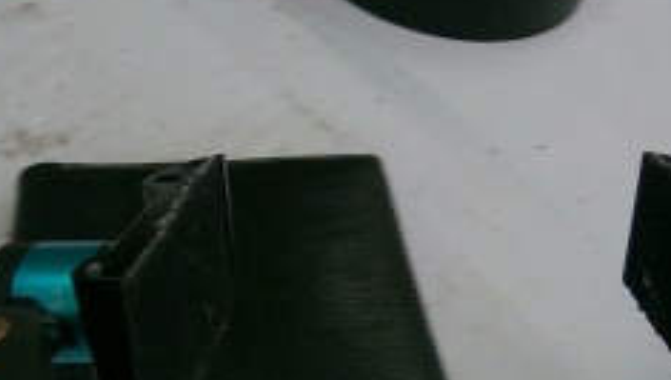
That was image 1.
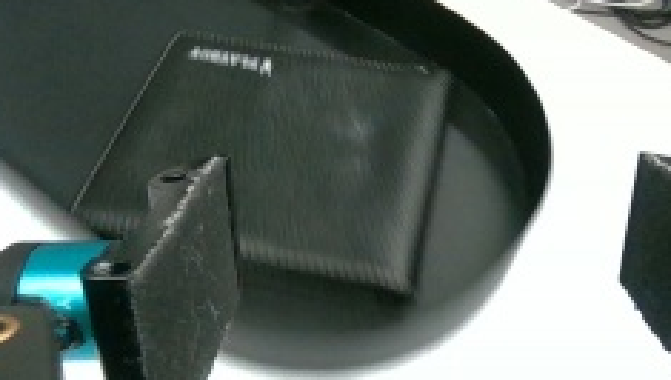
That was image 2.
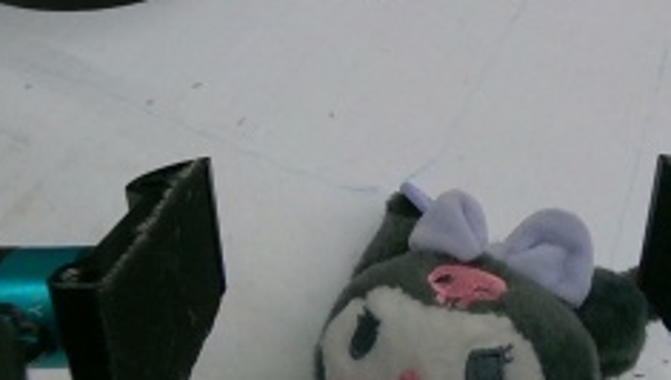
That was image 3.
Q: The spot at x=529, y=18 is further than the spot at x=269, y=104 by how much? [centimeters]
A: 4.3 centimeters
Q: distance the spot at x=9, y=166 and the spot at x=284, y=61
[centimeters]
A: 11.3 centimeters
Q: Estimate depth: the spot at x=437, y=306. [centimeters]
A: 13.7 centimeters
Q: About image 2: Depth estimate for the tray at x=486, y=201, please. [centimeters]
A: 21.8 centimeters
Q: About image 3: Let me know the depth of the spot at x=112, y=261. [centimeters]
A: 8.0 centimeters
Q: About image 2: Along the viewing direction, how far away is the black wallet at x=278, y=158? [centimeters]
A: 21.7 centimeters
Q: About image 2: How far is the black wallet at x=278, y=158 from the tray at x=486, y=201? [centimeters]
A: 7.5 centimeters
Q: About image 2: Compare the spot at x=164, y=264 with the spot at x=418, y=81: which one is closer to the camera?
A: The spot at x=164, y=264
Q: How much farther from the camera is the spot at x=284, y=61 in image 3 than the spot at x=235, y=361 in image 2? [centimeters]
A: 8.3 centimeters
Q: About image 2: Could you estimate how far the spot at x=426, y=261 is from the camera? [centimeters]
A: 20.3 centimeters
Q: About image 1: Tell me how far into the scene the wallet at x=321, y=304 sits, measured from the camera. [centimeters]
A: 17.3 centimeters
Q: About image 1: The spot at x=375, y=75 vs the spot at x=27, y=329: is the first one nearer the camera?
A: No
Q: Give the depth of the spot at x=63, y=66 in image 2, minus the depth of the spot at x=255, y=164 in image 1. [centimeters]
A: 5.5 centimeters
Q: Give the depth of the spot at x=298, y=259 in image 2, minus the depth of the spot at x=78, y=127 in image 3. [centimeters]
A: -5.0 centimeters
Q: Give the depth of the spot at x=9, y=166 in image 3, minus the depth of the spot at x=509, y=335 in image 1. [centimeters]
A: 4.5 centimeters
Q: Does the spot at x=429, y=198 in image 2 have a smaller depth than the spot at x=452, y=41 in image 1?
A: Yes
